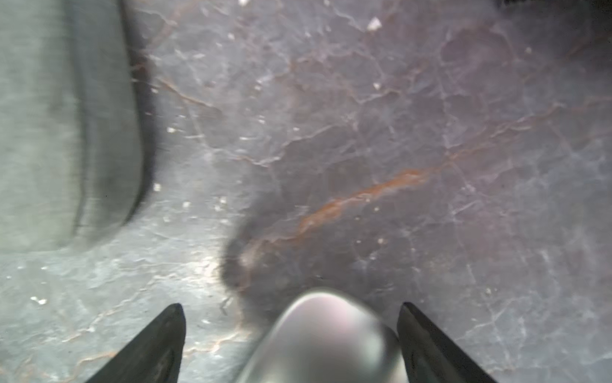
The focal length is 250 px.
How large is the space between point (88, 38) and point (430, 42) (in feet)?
0.419

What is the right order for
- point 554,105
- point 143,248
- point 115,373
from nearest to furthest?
point 115,373, point 554,105, point 143,248

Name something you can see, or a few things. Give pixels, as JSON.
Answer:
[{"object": "silver mouse", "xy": [322, 350]}]

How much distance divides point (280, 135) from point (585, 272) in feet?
0.419

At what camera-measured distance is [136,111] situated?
0.361 feet

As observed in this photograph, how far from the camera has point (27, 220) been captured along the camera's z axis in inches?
3.38

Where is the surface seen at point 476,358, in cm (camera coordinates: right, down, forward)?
(7.1, 6.5, 10.9)

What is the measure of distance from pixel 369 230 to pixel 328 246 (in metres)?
0.018

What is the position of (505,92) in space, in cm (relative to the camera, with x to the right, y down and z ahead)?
(7.4, -3.4, 9.6)

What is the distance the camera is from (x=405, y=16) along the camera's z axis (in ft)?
0.313

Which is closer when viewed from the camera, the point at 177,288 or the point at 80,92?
the point at 80,92

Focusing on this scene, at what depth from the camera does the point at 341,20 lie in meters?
0.097

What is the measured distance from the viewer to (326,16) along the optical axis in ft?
0.321

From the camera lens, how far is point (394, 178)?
0.103 metres

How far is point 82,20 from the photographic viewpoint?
0.085m

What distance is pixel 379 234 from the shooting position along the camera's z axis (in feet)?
0.349

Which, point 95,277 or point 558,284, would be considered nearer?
point 558,284

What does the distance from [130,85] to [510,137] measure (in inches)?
6.03
